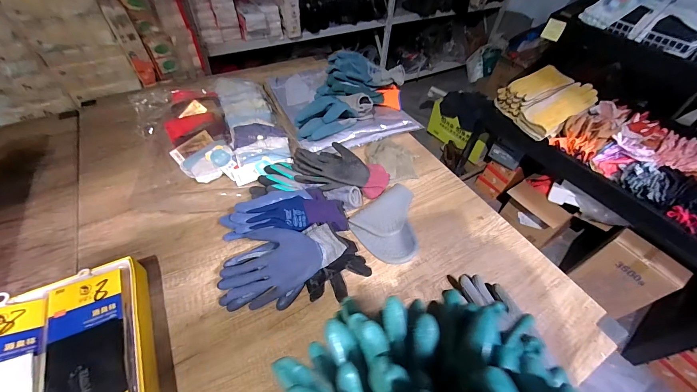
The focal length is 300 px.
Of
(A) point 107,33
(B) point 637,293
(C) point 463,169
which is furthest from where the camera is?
(C) point 463,169

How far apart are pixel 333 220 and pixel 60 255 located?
0.523 meters

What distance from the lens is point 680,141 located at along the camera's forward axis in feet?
4.020

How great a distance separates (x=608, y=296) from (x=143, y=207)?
5.770ft

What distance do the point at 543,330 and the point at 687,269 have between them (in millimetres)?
1095

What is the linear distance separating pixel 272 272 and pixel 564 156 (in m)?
1.357

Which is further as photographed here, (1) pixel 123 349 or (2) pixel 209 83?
(2) pixel 209 83

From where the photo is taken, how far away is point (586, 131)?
4.251ft

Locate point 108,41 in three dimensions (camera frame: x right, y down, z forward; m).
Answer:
(-1.193, -0.766, 1.486)

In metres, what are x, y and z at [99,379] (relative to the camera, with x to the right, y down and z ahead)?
(-0.326, 0.240, 0.391)

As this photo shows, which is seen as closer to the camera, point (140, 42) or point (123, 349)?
point (123, 349)

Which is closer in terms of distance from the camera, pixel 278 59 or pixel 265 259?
pixel 265 259

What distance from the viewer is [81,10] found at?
54.73 inches

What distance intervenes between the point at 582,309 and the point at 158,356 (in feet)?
2.361

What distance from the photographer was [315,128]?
0.773 m

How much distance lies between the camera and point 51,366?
394 millimetres

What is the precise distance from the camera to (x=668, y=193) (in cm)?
111.7

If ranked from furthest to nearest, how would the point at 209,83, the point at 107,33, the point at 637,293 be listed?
the point at 107,33 → the point at 637,293 → the point at 209,83

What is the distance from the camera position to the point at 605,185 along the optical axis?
47.28 inches

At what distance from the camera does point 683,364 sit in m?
1.252

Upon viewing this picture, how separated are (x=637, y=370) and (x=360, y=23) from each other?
2.719 metres

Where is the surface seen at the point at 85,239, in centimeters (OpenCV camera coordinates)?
(-51.9, 8.6, 59.0)

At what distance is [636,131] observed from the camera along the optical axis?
4.175ft
